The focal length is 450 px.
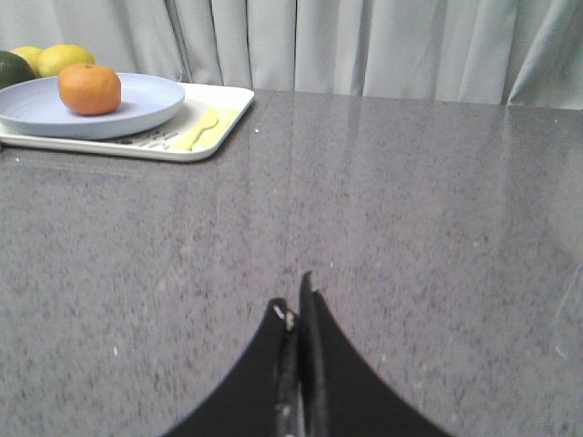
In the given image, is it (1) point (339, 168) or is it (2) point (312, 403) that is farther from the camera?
(1) point (339, 168)

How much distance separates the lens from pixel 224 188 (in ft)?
1.387

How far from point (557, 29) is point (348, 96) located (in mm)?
306

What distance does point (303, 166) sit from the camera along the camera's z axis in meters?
0.478

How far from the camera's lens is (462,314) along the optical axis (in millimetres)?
285

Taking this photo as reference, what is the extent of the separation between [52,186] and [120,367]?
0.776ft

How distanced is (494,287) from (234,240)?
18.9cm

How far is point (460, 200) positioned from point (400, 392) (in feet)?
0.779

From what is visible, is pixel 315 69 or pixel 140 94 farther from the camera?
pixel 315 69

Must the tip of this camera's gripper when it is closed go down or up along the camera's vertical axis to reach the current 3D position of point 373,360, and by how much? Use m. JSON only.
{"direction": "down", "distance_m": 0.052}

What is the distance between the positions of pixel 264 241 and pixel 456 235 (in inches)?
6.17

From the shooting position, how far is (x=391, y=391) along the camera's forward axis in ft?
0.238

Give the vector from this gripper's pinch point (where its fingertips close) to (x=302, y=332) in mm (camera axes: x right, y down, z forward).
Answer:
(0, -6, -23)

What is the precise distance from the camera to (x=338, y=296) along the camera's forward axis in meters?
0.296

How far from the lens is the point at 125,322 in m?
0.268

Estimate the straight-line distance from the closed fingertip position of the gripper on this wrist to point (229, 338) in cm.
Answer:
15.5

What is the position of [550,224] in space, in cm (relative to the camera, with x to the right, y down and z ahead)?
(22.5, 1.4, 38.9)

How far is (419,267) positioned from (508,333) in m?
0.074

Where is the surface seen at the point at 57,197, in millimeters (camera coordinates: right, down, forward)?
(-201, -9, 395)

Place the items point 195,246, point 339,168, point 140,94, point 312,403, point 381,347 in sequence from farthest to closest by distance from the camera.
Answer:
point 140,94 → point 339,168 → point 195,246 → point 381,347 → point 312,403

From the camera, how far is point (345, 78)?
2.376 ft

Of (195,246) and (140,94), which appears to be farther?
(140,94)

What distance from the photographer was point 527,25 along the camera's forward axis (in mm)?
666

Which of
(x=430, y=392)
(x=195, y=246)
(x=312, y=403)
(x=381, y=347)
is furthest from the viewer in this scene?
(x=195, y=246)

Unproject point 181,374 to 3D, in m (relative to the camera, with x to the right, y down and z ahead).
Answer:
(-0.056, 0.087, 0.237)

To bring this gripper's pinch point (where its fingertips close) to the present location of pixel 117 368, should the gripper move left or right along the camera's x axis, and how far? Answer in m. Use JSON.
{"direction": "left", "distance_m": 0.094}

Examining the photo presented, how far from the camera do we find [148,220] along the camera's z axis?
36.6cm
